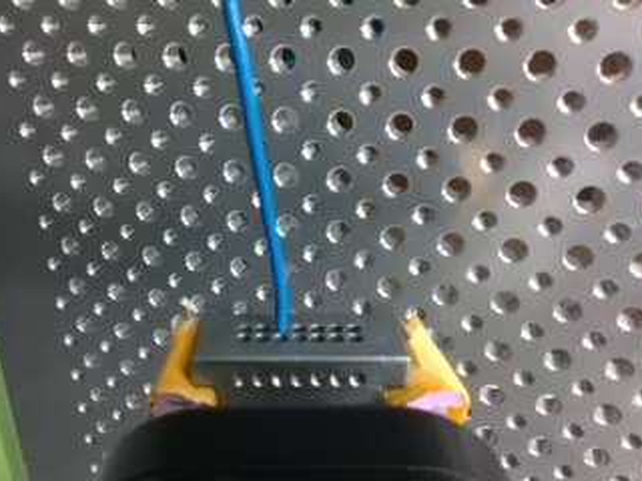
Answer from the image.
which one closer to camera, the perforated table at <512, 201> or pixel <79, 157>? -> the perforated table at <512, 201>
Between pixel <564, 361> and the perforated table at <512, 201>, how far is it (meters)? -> 0.064 meters
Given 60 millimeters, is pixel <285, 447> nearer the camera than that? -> no
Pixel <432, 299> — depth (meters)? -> 0.224 meters
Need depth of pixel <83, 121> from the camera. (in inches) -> 9.2 inches
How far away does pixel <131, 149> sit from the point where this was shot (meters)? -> 0.232 meters
